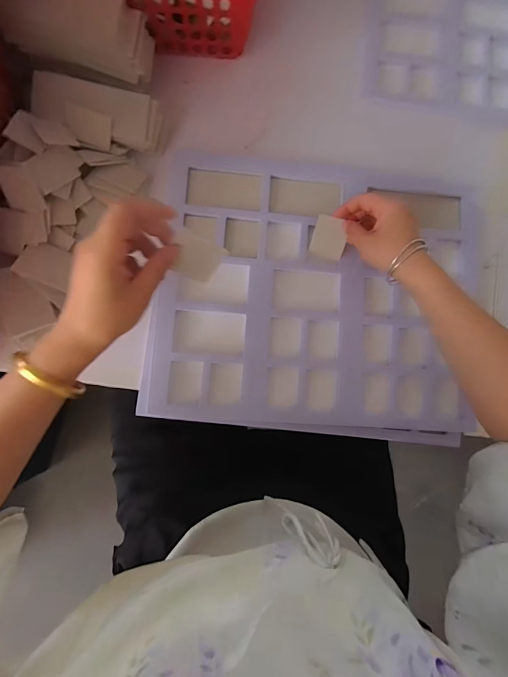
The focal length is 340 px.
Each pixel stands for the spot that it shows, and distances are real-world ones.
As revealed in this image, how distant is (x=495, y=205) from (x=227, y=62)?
0.447 m

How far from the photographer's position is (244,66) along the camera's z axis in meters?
0.494

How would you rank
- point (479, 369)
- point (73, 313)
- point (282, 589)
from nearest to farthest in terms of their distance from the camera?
1. point (282, 589)
2. point (73, 313)
3. point (479, 369)

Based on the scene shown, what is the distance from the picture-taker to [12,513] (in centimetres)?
34.5

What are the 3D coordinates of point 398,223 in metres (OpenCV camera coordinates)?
(0.158, -0.126, 0.378)

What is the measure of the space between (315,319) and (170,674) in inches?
14.26

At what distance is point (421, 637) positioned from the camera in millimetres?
197

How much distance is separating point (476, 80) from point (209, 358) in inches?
22.57

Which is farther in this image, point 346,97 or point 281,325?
point 346,97

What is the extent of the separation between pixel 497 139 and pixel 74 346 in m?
0.635

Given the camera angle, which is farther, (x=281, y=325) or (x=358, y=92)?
(x=358, y=92)

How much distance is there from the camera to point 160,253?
300 millimetres

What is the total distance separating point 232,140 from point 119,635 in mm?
551

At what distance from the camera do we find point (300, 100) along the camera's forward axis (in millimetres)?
497

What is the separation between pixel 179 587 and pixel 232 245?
369 millimetres

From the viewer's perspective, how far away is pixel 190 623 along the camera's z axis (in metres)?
0.230

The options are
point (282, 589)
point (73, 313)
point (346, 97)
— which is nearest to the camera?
point (282, 589)

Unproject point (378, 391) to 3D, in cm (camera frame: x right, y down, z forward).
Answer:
(16.6, 7.1, 45.8)

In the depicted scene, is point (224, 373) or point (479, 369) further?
point (224, 373)

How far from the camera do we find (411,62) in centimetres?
50.7

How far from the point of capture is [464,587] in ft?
0.780

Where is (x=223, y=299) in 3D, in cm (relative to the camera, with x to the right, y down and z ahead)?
(-4.0, -5.1, 45.1)

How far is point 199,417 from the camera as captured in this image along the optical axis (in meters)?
0.431
